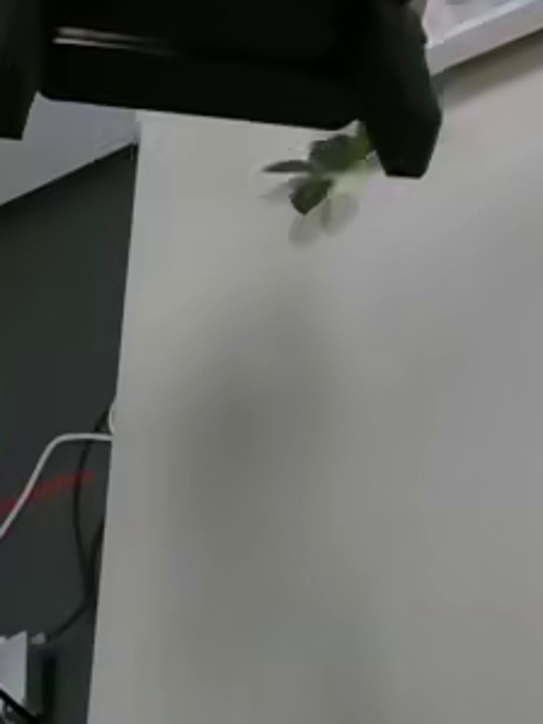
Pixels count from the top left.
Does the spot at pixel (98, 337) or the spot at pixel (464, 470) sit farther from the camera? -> spot at pixel (98, 337)
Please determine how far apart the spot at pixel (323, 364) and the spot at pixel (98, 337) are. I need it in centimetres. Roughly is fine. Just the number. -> 160
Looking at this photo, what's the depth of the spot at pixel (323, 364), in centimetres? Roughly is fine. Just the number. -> 52
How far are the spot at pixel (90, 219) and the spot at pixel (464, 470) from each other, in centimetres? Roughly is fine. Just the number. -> 215
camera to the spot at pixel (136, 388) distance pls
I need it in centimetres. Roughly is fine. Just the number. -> 58
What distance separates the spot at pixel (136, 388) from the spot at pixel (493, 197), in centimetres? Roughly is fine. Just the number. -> 24
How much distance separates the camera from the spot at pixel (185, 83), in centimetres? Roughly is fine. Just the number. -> 28
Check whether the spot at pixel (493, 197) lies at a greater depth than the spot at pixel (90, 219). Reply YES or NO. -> NO
